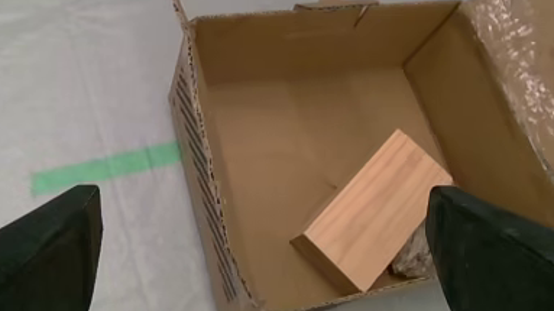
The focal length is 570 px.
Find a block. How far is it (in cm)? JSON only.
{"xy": [358, 235], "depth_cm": 41.6}
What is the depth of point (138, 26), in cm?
51.3
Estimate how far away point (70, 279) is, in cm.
8.8
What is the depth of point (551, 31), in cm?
40.0
